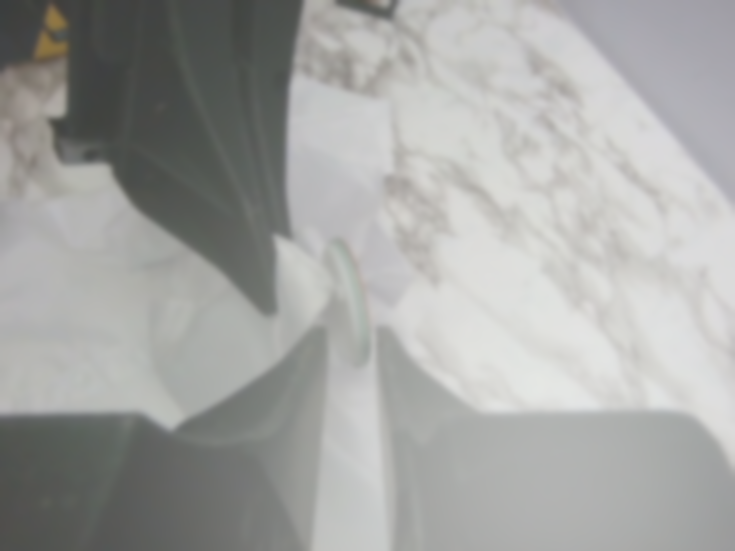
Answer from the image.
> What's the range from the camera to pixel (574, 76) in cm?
About 51.3 centimeters.
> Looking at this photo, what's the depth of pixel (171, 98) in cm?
It's about 15.9 centimeters away.
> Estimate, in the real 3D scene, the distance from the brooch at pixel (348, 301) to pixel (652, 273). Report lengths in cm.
Roughly 38.3 centimeters in a straight line.
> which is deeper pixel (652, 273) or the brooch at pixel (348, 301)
Probably pixel (652, 273).
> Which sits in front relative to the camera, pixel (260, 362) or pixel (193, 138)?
Pixel (193, 138) is closest.
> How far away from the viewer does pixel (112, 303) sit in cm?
I'd estimate 36.5 centimeters.
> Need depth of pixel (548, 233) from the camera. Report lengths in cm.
About 43.0 centimeters.
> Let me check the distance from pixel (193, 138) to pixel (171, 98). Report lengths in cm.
~1.5 centimeters
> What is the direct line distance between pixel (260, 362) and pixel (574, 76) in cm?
Best guess: 50.1 centimeters.
